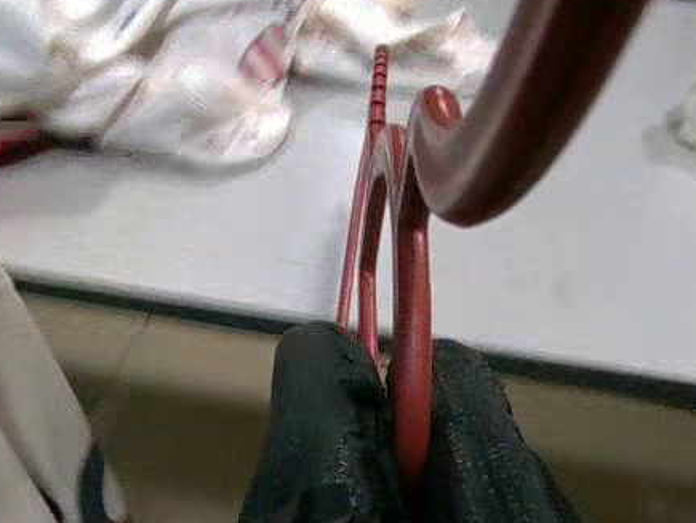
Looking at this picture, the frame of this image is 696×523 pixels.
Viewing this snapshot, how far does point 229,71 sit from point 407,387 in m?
0.380

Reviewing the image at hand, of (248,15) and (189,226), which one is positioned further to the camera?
(248,15)

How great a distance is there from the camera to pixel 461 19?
0.543 meters

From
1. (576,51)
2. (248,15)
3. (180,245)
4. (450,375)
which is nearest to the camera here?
(576,51)

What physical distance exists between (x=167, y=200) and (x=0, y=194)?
8.8 cm

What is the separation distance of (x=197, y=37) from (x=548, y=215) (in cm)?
24.0

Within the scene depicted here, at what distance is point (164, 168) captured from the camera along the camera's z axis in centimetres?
37.6

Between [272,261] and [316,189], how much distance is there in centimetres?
7.5

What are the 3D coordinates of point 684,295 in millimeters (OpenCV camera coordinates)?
(163, 17, 315)

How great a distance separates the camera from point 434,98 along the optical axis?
3.03 inches

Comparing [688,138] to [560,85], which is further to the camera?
[688,138]

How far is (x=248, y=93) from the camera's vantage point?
408 mm

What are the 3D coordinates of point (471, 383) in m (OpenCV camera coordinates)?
(0.014, 0.014, 0.075)

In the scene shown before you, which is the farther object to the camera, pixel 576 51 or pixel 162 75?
pixel 162 75

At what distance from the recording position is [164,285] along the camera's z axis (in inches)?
11.48

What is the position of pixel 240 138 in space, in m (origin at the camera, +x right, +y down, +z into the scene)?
(-0.063, -0.072, 0.383)

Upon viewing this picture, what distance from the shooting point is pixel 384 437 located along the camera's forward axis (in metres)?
0.067

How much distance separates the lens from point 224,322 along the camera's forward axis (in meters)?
0.285

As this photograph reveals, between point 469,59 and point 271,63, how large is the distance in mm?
159

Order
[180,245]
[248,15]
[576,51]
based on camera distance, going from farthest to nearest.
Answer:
[248,15], [180,245], [576,51]

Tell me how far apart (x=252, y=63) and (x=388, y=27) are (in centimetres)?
13.3

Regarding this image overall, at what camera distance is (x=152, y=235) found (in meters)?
0.322

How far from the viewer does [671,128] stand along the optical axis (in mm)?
483
